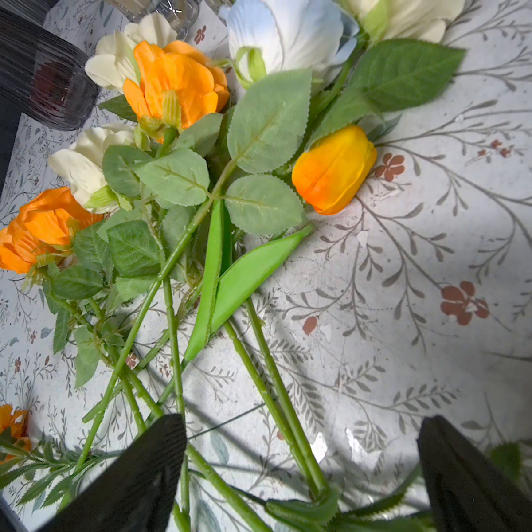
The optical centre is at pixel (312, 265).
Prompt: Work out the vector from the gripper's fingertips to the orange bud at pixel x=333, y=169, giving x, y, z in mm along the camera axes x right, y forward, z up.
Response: (14, 53, 93)

